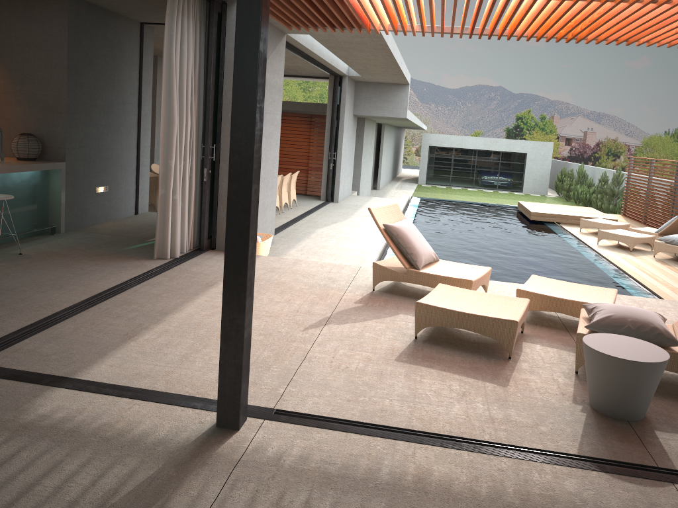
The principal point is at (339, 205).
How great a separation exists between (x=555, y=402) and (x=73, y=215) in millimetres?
6356

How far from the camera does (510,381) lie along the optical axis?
385 centimetres

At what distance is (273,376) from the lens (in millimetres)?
3677

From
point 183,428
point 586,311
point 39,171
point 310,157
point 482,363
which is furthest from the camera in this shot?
point 310,157

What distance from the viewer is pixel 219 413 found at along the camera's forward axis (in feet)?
9.71

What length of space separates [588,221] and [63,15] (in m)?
11.0

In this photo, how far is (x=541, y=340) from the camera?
471 centimetres

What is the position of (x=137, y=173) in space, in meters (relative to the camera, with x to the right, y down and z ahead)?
(-3.14, -0.49, 9.13)

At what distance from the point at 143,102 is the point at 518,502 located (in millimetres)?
8168

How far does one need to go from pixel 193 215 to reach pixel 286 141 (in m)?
13.2

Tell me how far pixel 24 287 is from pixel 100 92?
3726 mm

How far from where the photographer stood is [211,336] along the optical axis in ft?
14.0

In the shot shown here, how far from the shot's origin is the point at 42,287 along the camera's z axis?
510 centimetres

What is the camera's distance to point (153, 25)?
9.05 meters

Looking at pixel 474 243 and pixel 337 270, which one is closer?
pixel 337 270

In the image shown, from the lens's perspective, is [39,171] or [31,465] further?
[39,171]

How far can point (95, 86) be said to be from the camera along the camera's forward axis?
7850 millimetres

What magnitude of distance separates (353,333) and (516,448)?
1803 mm

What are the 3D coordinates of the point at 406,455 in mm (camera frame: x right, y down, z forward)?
(329, 1216, 2837)

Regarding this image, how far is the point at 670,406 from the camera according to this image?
12.0 feet

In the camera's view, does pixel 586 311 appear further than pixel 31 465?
Yes

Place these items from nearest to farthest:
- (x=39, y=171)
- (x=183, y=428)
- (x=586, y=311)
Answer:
(x=183, y=428) < (x=586, y=311) < (x=39, y=171)

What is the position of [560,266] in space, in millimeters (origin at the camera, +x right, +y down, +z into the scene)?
(3501, 970, 9250)
